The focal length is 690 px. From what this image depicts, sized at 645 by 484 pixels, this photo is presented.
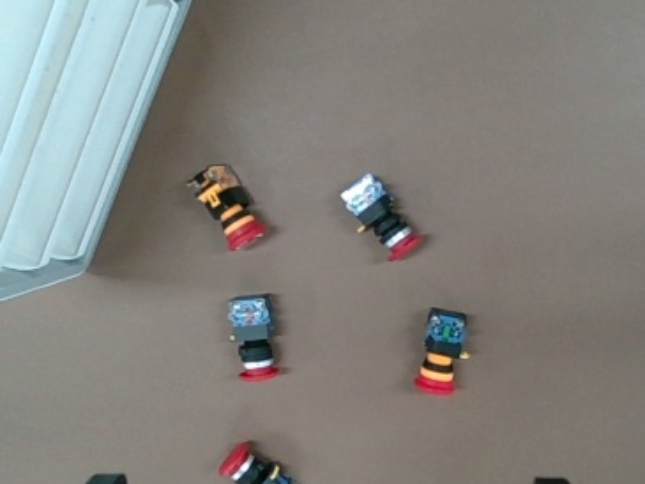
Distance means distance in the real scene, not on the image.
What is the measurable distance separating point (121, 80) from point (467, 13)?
30.5cm

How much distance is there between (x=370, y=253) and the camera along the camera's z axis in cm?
64.0

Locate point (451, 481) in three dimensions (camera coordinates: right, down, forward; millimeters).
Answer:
(126, 234, 654)

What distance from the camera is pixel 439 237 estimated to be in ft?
2.07

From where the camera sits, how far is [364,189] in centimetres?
60.8

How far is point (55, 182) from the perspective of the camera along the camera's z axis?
55.0cm

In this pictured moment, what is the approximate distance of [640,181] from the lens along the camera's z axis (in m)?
0.60

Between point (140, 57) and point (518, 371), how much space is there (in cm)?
44.3

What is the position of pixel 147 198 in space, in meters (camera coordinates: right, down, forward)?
(-0.164, -0.040, 0.661)

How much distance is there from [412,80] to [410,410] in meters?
0.31

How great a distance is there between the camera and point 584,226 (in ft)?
2.01

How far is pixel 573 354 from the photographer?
62.7 cm

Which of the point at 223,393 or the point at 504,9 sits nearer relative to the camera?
the point at 504,9

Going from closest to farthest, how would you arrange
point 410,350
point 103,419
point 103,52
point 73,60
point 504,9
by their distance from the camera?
point 73,60, point 103,52, point 504,9, point 410,350, point 103,419

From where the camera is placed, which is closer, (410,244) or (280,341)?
(410,244)

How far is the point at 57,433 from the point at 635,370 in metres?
0.57

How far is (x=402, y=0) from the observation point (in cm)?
61.3

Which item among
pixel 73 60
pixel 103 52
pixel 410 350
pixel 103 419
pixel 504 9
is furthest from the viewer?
pixel 103 419

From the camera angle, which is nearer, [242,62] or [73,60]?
[73,60]

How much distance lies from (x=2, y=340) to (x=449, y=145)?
1.556 feet

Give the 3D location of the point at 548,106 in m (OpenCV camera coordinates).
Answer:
(0.204, -0.122, 0.607)

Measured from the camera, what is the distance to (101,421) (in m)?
0.69

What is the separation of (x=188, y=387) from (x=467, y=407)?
27.2 cm
